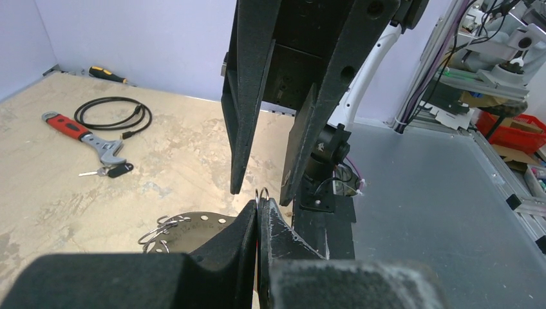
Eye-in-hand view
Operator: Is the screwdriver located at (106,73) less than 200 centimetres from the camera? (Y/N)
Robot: Y.
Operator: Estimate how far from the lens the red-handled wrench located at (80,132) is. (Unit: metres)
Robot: About 0.586 metres.
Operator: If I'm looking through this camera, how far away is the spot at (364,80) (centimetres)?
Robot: 48.7 centimetres or so.
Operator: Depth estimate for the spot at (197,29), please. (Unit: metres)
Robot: That's 0.719 metres.
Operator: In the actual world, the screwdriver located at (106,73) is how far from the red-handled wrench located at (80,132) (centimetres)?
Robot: The distance is about 30.6 centimetres.
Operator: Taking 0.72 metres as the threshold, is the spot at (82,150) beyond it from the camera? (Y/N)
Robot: N.
